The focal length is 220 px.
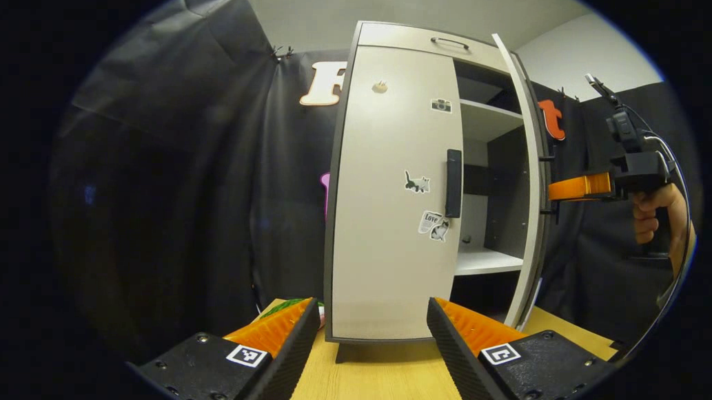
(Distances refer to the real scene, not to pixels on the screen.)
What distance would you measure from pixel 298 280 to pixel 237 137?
0.688 meters

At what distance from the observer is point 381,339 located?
40.6 centimetres

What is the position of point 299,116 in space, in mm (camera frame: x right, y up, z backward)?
(-242, 397, -848)

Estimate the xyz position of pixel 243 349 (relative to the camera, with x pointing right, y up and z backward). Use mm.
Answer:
(-50, -71, -64)

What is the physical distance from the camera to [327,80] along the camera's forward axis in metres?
0.854

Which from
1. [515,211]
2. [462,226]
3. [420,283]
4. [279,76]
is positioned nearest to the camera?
[420,283]

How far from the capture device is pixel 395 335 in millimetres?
405

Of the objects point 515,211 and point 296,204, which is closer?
point 515,211

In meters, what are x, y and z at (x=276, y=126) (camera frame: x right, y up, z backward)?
(-0.342, 0.357, -0.852)

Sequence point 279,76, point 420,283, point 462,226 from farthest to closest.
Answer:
1. point 279,76
2. point 462,226
3. point 420,283

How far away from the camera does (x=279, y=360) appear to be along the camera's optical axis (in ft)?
0.214

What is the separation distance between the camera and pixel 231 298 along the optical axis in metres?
0.660

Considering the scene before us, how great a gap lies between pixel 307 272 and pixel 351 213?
563 mm

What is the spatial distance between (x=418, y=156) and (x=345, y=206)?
17.7 cm

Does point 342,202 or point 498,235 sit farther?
point 498,235

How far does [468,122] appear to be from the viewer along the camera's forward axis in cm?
54.7

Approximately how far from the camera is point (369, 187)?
0.407 metres

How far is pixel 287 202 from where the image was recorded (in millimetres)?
843

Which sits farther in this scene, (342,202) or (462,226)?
(462,226)

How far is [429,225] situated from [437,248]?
0.055 meters

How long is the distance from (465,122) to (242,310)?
3.683ft

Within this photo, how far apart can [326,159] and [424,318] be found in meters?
0.699

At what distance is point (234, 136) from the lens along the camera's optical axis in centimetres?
69.6
